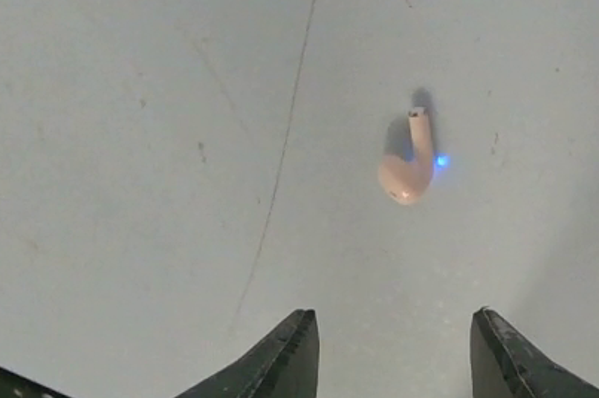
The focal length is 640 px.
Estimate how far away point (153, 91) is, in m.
0.22
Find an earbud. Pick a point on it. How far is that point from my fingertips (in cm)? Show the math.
Where the fingertips would meet: at (394, 321), depth ≈ 14.9 cm
Earbud: at (406, 177), depth ≈ 21.2 cm
Forward = object depth - fingertip depth = 21.2 - 14.9 = 6.3 cm
Right of the fingertips ≈ 0.4 cm
Down from the fingertips ≈ -4.0 cm
Total distance = √(forward² + right² + down²) = √(6.3² + 0.4² + (-4.0)²) = 7.5 cm
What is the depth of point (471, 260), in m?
0.23
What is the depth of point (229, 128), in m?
0.22
